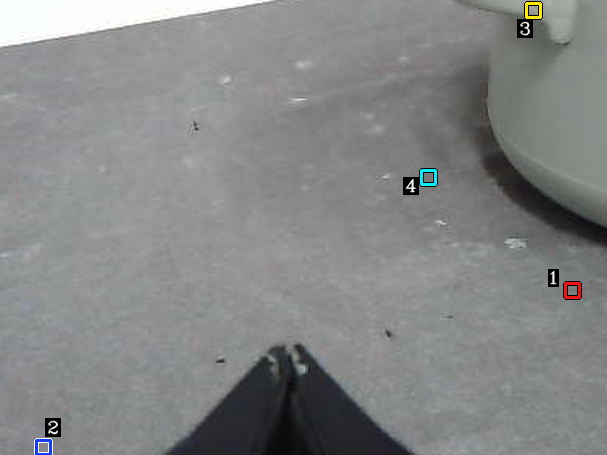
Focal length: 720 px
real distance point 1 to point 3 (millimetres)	122
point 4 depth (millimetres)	419
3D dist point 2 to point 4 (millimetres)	250
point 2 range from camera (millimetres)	285
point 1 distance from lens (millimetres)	325
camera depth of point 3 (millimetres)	301
